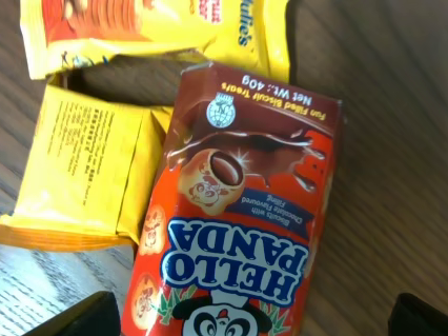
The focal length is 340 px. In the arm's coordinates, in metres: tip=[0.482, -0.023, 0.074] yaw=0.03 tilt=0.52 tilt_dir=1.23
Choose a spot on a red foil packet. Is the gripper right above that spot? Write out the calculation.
Red foil packet: pixel (233, 222)
Spot straight below the gripper: (227, 277)
Gap right in the image ≈ 0.003 m
Gap up in the image ≈ 0.022 m
Image right, in the arm's axes = (cos(yaw), sin(yaw)) = (cos(0.03), sin(0.03)) = (1.000, 0.030)
Image up, in the arm's axes = (-sin(yaw), cos(yaw)) = (-0.030, 1.000)
Move = gap right * image right + gap up * image up = 0.003 * (1.000, 0.030) + 0.022 * (-0.030, 1.000) = (0.002, 0.022) m
New position = tip + move = (0.482, -0.023) + (0.002, 0.022) = (0.484, -0.001) m
Length of the move = sqrt(0.002^2 + 0.022^2) = 0.022 m
Lined up (within 0.02 m)? 0.022 >= 0.02, so no
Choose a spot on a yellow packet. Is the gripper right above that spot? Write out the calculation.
Yellow packet: pixel (79, 32)
Spot straight below the gripper: (227, 277)
Gap right in the image ≈ -0.061 m
Gap up in the image ≈ 0.101 m
Image right, in the arm's axes = (cos(yaw), sin(yaw)) = (cos(0.03), sin(0.03)) = (1.000, 0.030)
Image up, in the arm's axes = (-sin(yaw), cos(yaw)) = (-0.030, 1.000)
Move = gap right * image right + gap up * image up = -0.061 * (1.000, 0.030) + 0.101 * (-0.030, 1.000) = (-0.064, 0.099) m
New position = tip + move = (0.482, -0.023) + (-0.064, 0.099) = (0.418, 0.076) m
Length of the move = sqrt((-0.064)^2 + 0.099^2) = 0.118 m
Lined up (within 0.02 m)? 0.118 >= 0.02, so no
